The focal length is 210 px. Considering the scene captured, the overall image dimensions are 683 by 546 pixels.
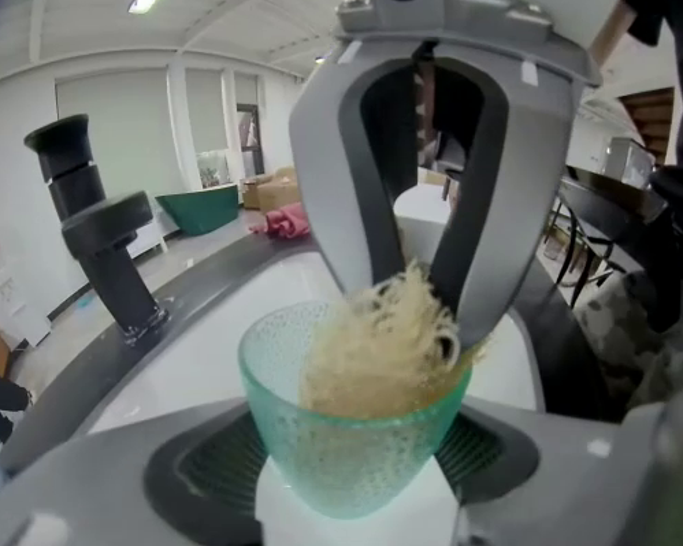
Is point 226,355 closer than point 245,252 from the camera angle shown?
Yes

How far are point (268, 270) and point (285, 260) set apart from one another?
1.16 inches

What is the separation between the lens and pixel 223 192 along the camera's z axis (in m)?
2.646

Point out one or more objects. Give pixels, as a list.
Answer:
- cup [349,427]

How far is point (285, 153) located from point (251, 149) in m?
0.758

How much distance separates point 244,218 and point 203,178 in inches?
42.61

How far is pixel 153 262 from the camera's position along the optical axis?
1961 mm

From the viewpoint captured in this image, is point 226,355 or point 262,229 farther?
point 262,229

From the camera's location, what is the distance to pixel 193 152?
8.421 ft

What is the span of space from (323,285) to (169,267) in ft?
7.882

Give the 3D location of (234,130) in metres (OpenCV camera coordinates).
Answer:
(-1.865, -2.557, 3.097)

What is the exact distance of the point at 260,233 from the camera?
1.146 ft

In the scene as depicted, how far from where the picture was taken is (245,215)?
3.106m

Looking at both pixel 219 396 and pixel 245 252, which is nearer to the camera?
pixel 219 396

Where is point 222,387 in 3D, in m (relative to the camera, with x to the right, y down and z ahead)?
(-0.099, 0.092, 0.140)

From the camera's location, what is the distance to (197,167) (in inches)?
106.77

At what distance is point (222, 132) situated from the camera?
117.95 inches

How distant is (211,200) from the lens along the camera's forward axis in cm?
246.4
